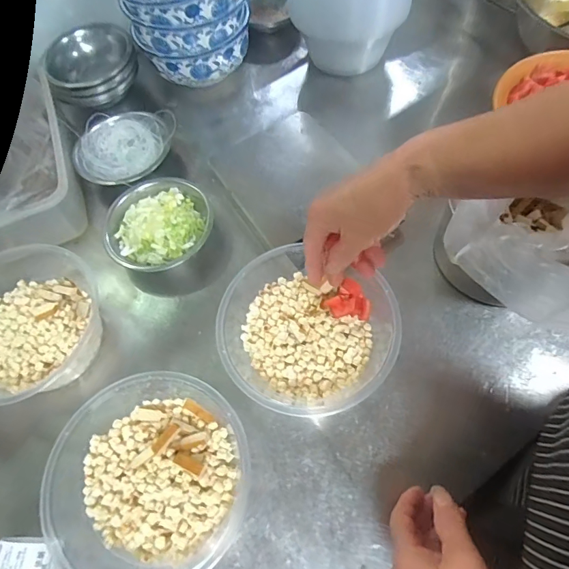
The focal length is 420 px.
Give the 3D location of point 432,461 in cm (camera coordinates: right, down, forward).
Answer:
(14.1, 16.8, 39.8)

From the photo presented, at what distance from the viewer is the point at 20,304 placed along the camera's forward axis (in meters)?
0.456

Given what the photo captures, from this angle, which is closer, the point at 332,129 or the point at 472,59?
the point at 332,129

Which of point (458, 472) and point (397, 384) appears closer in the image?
point (458, 472)

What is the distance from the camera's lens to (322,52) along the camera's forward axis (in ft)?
2.020

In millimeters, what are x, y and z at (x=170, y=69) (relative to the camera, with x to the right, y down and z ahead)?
(-163, -307, 601)

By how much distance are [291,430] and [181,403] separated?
113mm

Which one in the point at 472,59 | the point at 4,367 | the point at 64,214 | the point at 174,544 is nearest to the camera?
the point at 174,544

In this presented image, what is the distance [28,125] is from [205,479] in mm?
450

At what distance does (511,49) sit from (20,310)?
78.2 cm

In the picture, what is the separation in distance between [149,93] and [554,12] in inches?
26.27

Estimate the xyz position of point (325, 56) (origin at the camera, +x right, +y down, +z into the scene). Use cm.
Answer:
(6.1, -33.8, 62.2)

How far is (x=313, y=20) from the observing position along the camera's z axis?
1.880 feet

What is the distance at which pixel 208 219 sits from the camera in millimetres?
505

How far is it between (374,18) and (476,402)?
0.495 meters

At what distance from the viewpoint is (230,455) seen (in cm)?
37.8

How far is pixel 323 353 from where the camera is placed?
0.417 meters

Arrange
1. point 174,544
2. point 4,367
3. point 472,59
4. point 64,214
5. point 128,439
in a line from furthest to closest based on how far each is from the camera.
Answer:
1. point 472,59
2. point 64,214
3. point 4,367
4. point 128,439
5. point 174,544

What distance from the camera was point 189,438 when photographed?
1.225 ft

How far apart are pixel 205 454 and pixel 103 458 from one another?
0.093 metres

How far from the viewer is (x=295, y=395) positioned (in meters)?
0.409

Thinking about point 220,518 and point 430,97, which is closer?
point 220,518

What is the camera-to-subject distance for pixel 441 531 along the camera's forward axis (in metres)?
0.297
